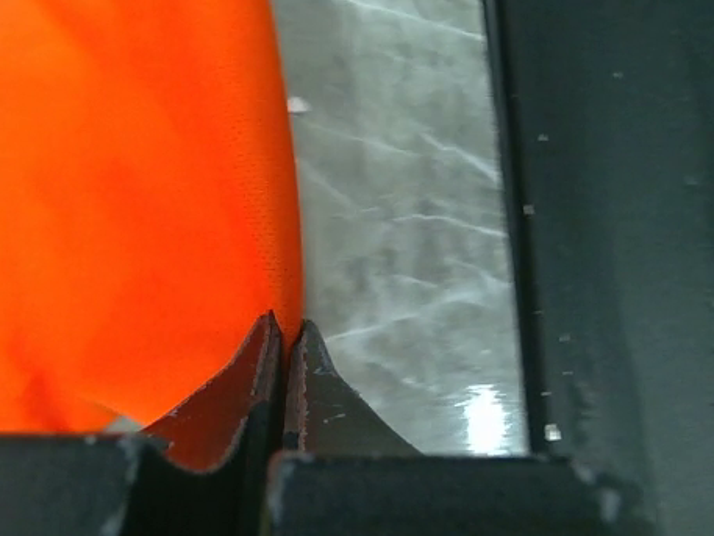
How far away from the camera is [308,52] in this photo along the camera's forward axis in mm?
230

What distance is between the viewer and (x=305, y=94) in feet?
0.749

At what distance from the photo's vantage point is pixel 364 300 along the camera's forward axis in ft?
0.729

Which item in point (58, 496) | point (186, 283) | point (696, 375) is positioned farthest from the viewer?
point (696, 375)

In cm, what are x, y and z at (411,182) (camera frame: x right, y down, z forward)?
(2.0, -3.2, 22.6)

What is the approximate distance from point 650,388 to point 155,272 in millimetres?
174

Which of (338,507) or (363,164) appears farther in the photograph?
(363,164)

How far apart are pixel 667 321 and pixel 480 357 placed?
0.216 ft

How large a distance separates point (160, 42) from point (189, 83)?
20mm

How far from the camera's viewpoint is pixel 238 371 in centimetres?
10.6

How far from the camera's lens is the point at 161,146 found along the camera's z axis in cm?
20.1

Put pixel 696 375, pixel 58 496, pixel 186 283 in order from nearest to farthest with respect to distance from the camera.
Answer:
1. pixel 58 496
2. pixel 186 283
3. pixel 696 375

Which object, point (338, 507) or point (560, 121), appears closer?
point (338, 507)

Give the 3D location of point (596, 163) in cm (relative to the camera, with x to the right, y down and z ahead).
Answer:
(8.6, -3.8, 22.5)

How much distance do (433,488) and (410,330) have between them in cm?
19.0

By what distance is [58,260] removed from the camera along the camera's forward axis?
0.203 metres

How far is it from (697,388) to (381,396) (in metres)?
0.108

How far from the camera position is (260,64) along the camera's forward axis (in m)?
0.179

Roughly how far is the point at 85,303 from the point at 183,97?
0.077 m

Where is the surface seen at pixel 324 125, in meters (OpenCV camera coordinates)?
(-0.012, -0.053, 0.227)

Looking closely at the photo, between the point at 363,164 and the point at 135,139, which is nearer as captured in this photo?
the point at 135,139

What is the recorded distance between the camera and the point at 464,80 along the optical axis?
230mm

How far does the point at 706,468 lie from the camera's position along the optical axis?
215mm
